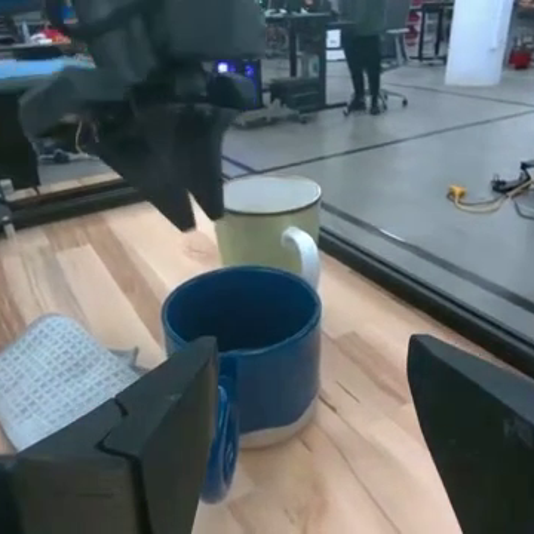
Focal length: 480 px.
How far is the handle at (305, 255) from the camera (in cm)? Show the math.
Real span ≈ 4.4 cm
Edge pixels: (289, 227), (318, 275)
Span in the image = √((318 − 289)² + (275 − 227)²) = 56 px
Distance from the camera = focal length × real span ÷ span in the image = 480 × 4.4 ÷ 56 = 37.7 cm
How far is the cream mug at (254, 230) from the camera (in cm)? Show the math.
Real span ≈ 8.4 cm
Edge pixels: (215, 230), (318, 232)
Span in the image = √((318 − 215)² + (232 − 230)²) = 103 px
Distance from the camera = focal length × real span ÷ span in the image = 480 × 8.4 ÷ 103 = 39.1 cm
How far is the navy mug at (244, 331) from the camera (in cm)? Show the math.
Real span ≈ 12.8 cm
Edge pixels: (229, 267), (271, 442)
Span in the image = √((271 − 229)² + (442 − 267)²) = 180 px
Distance from the camera = focal length × real span ÷ span in the image = 480 × 12.8 ÷ 180 = 34.1 cm
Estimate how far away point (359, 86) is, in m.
4.645
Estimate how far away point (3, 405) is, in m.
0.333
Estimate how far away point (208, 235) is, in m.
0.622
